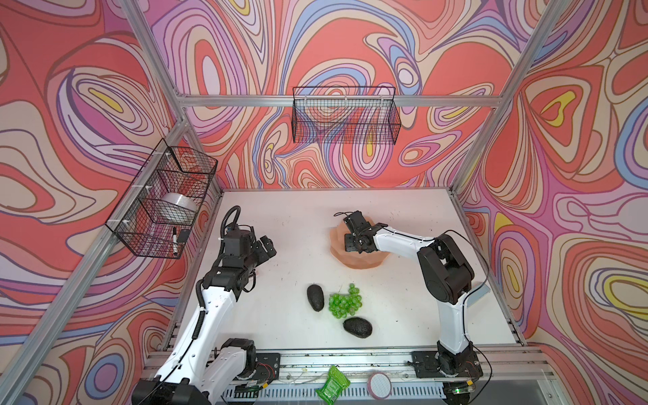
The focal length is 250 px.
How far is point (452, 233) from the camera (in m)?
0.570
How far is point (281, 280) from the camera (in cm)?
92.9
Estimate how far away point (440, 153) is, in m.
1.141
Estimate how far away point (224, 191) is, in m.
1.259
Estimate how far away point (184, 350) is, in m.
0.421
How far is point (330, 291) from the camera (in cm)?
90.5
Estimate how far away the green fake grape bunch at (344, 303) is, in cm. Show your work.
True span: about 11.4 cm
Endpoints: (330, 311), (359, 295)
Span in the image = sqrt((359 - 330)^2 + (311 - 295)^2) = 33 px
Distance from the camera = focal length * true span / span in the image = 250 * 11.4 / 33 = 86.4 cm
